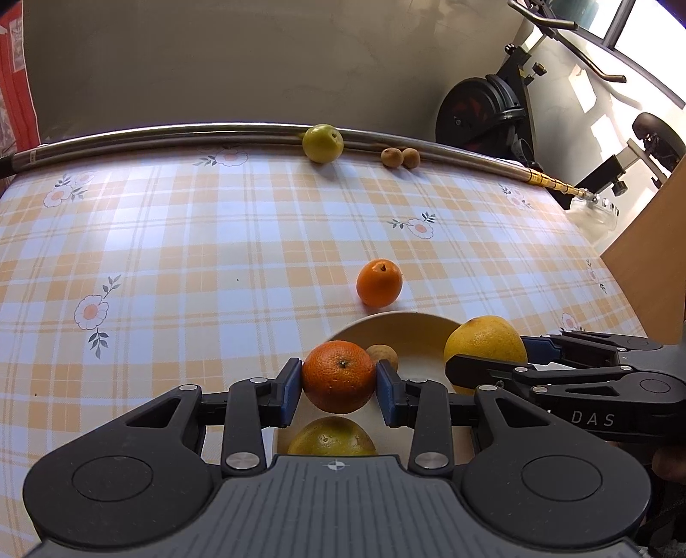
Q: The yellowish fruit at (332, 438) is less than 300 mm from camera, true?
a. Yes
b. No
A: a. Yes
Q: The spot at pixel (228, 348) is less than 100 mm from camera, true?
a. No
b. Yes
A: a. No
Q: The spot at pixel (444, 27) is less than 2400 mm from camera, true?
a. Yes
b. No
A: a. Yes
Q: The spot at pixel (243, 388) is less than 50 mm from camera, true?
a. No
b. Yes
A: a. No
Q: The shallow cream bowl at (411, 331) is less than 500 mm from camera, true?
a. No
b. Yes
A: b. Yes
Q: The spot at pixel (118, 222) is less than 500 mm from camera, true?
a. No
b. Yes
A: b. Yes
